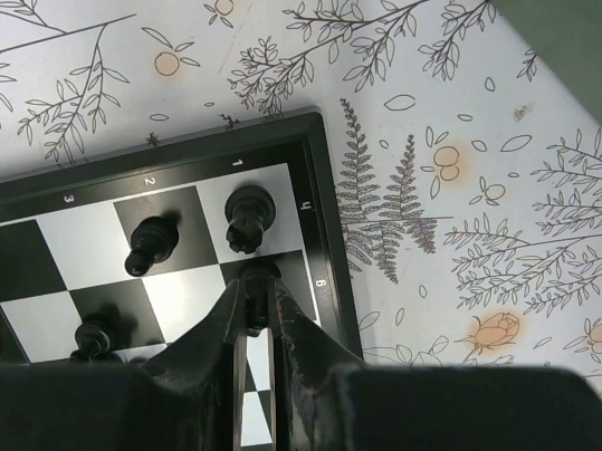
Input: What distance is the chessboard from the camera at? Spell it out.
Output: Seventeen centimetres.
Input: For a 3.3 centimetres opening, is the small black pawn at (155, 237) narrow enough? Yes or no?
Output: Yes.
